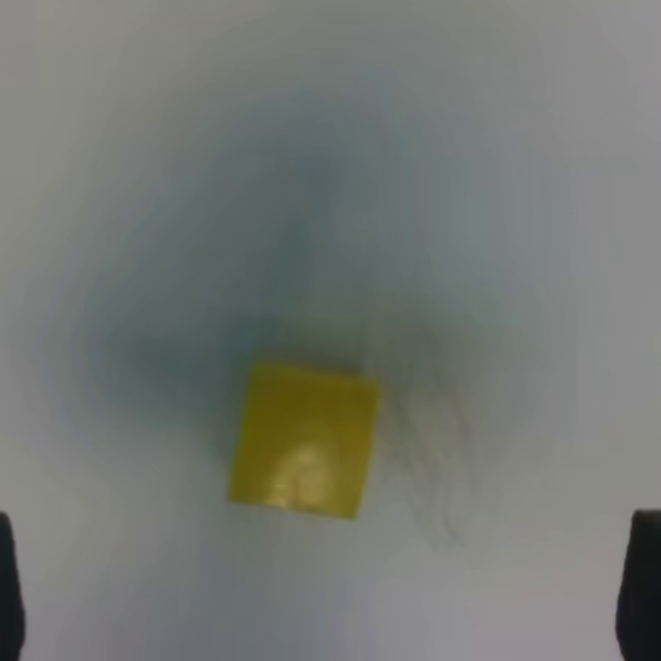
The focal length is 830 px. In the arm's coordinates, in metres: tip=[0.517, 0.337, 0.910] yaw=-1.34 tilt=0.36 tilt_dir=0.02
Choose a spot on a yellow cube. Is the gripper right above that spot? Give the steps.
Yellow cube: pixel (309, 419)
Going straight down, the gripper lands at: (282, 416)
Error right in the picture ~ 0.007 m
Error up in the picture ~ -0.001 m
Picture right, in the arm's axes = (cos(yaw), sin(yaw)) = (cos(-1.34), sin(-1.34)) = (0.229, -0.973)
Picture up, in the arm's axes = (-sin(yaw), cos(yaw)) = (0.973, 0.229)
Move = error right * picture right + error up * picture up = 0.007 * (0.229, -0.973) + (-0.001) * (0.973, 0.229) = (0.001, -0.007) m
New position = tip + move = (0.517, 0.337) + (0.001, -0.007) = (0.518, 0.330) m
Distance to move = sqrt(0.001**2 + (-0.007)**2) = 0.007 m
Lined up (within 0.02 m)? 0.007 < 0.02, so yes
